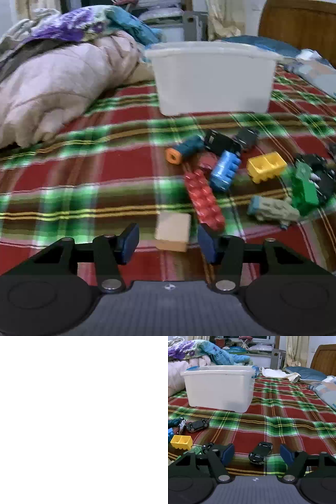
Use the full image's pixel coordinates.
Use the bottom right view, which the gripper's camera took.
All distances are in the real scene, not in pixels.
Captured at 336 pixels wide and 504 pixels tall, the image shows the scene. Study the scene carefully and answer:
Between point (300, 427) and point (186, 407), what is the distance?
1.343 ft

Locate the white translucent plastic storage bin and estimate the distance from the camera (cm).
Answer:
[218, 389], 33.0 cm

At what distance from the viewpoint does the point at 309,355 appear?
1.63 metres

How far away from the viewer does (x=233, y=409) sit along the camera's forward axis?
0.37 metres

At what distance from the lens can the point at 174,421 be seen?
0.890 feet

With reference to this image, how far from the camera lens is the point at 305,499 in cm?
3.8

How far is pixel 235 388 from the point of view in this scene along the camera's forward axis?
32.2 cm

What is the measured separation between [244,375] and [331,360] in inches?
47.43

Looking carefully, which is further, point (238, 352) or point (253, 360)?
point (253, 360)

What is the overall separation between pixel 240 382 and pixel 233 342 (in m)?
2.65

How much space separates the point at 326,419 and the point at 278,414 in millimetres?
202

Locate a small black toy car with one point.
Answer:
[260, 452]

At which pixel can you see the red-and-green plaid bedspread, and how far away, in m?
(288, 408), 0.410 m

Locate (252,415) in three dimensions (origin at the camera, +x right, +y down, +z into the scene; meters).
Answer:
(0.002, -0.015, 0.352)

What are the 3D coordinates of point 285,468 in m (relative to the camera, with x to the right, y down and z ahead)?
(0.061, 0.090, 0.183)

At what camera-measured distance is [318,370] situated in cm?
115.3

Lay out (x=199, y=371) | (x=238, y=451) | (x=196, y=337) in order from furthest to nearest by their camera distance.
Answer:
(x=196, y=337) > (x=199, y=371) > (x=238, y=451)

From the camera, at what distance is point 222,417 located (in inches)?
13.01

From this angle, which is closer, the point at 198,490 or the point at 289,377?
the point at 198,490

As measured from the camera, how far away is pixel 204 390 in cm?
34.0
